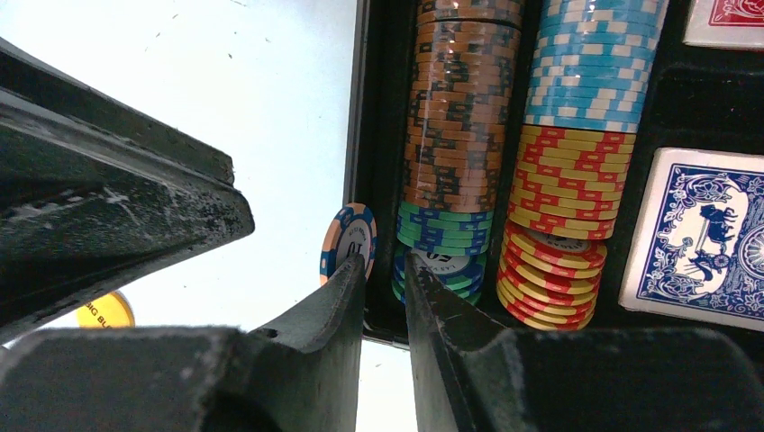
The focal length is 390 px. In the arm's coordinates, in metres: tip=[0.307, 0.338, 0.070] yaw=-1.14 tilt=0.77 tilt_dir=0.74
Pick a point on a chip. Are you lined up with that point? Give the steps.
Chip: pixel (351, 233)
Spot straight below the gripper: (395, 251)
Gap right in the image ≈ -0.010 m
Gap up in the image ≈ 0.011 m
Image right, in the arm's axes = (cos(yaw), sin(yaw)) = (cos(-1.14), sin(-1.14)) = (0.418, -0.909)
Image up, in the arm's axes = (-sin(yaw), cos(yaw)) = (0.909, 0.418)
Move = gap right * image right + gap up * image up = -0.010 * (0.418, -0.909) + 0.011 * (0.909, 0.418) = (0.006, 0.014) m
Target = tip + move = (0.307, 0.338) + (0.006, 0.014) = (0.313, 0.352) m
Length of the move = sqrt(0.006^2 + 0.014^2) = 0.015 m
Lined up (within 0.02 m)? 0.015 < 0.02, so yes
